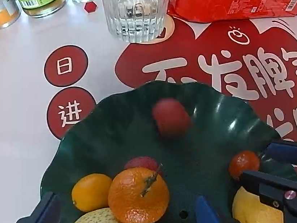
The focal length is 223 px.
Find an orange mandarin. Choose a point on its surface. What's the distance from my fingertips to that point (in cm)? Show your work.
Where the fingertips would meet: at (125, 197), depth ≈ 13.1 cm
Orange mandarin: at (137, 195), depth ≈ 13.0 cm
Ahead = object depth - fingertip depth = 13.0 - 13.1 = -0.1 cm
Right of the fingertips ≈ 0.7 cm
Down from the fingertips ≈ -0.1 cm
Distance = sqrt(ahead^2 + right^2 + down^2) = sqrt((-0.1)^2 + 0.7^2 + (-0.1)^2) = 0.7 cm
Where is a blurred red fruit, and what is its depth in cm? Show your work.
Position in the image: (171, 121)
Edges: (163, 98), (179, 135)
Apparent span = sqrt((179 - 163)^2 + (135 - 98)^2) = 40 px
True span ≈ 3.6 cm
Depth = focal length * true span / apparent span = 223 * 3.6 / 40 = 20.1 cm
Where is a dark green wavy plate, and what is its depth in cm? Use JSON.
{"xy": [203, 154], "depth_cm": 20.0}
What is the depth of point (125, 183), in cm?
13.6
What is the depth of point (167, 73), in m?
0.242
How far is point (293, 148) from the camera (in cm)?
13.0
